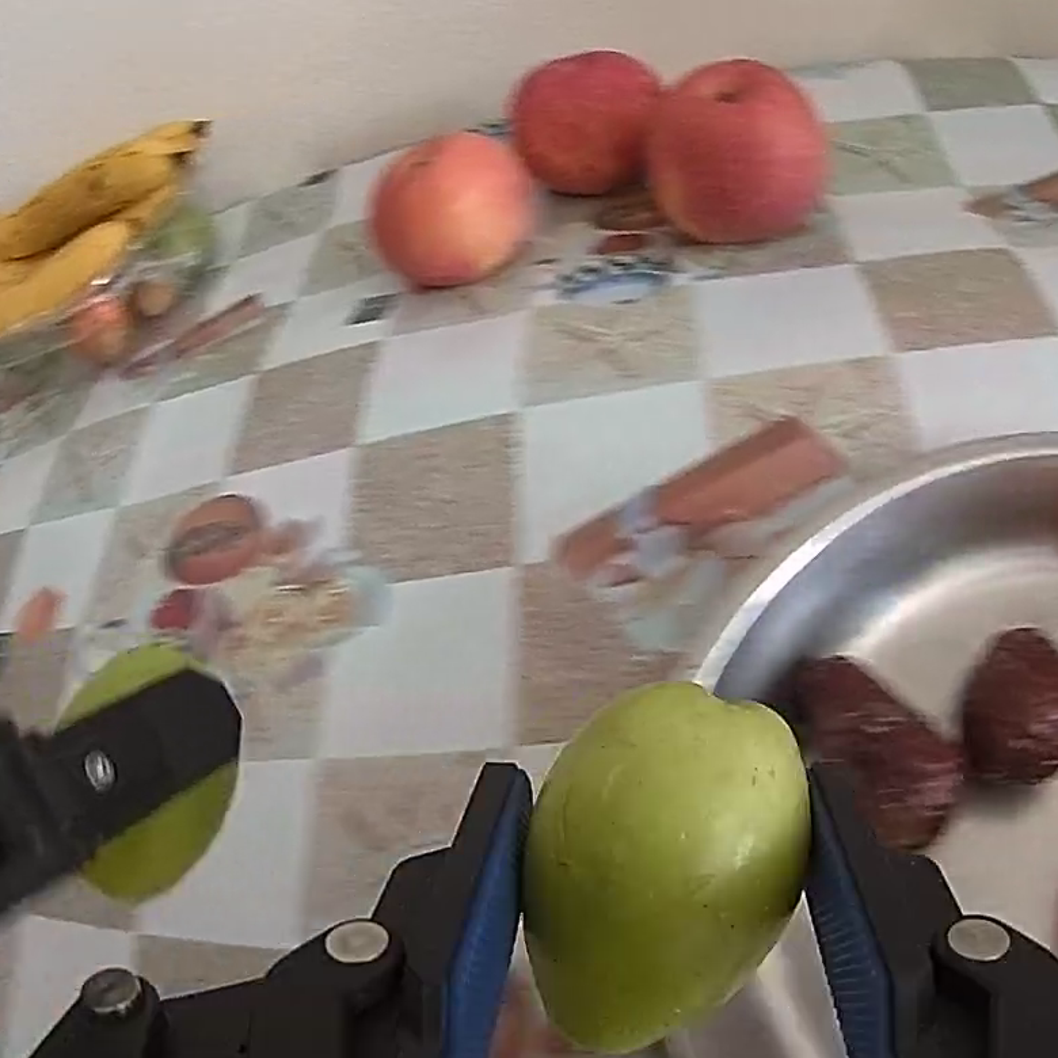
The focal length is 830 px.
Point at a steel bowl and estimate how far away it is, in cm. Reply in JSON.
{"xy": [994, 536], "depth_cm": 23.2}
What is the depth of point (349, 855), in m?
0.228
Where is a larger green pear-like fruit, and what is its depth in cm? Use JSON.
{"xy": [670, 824], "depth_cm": 9.8}
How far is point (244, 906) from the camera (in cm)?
22.2
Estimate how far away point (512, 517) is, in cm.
28.0
